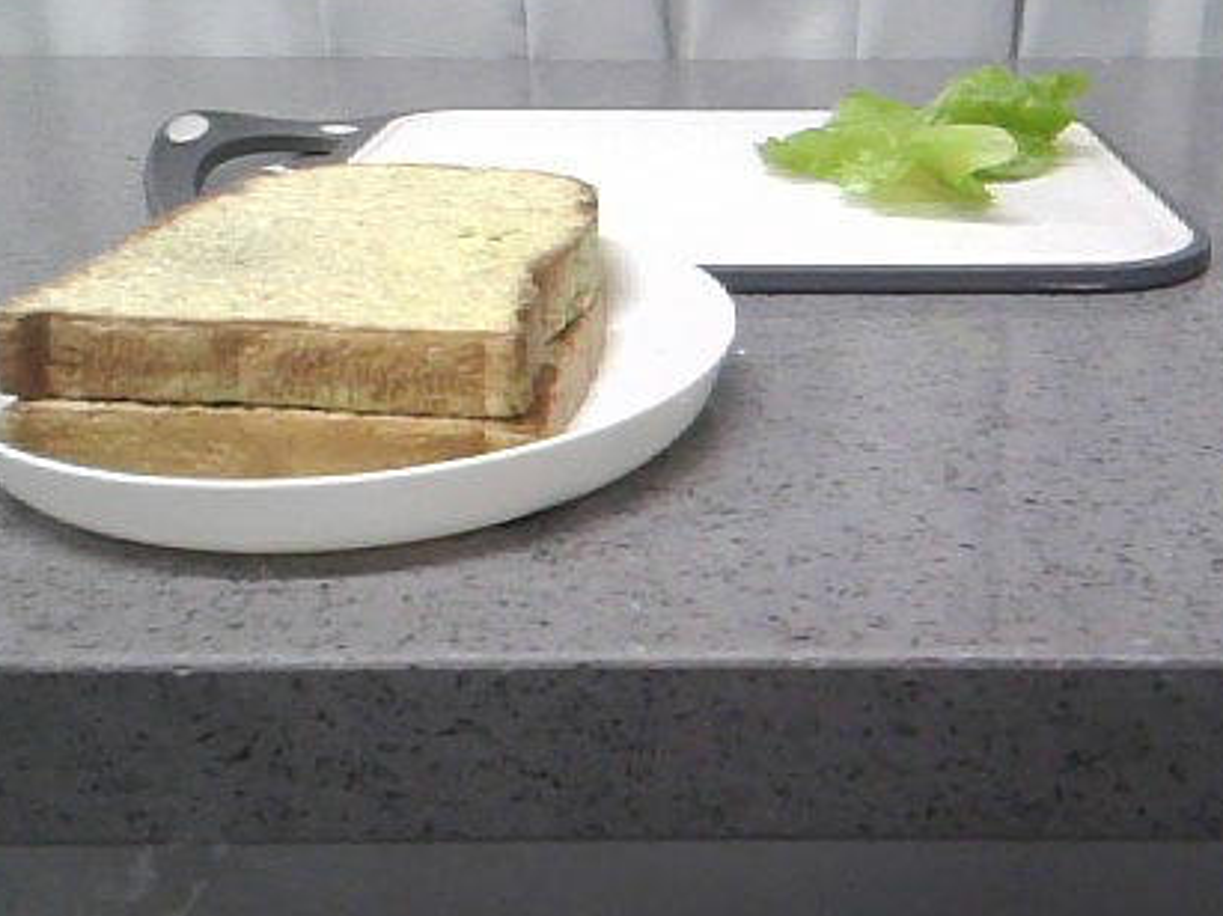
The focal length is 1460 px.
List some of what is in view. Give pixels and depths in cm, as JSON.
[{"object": "green lettuce leaf", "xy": [947, 150], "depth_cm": 48.4}, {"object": "white round plate", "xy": [668, 334], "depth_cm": 39.8}]
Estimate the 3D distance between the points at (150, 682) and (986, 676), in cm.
14.8
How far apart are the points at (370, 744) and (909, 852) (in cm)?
11.1
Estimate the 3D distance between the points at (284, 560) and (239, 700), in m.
0.035
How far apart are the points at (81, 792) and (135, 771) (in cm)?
1.0
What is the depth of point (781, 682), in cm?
26.0
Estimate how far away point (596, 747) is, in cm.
26.5
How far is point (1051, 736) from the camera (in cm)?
26.4
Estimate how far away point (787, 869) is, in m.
0.301
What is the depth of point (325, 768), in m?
0.267
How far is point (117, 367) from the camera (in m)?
0.305
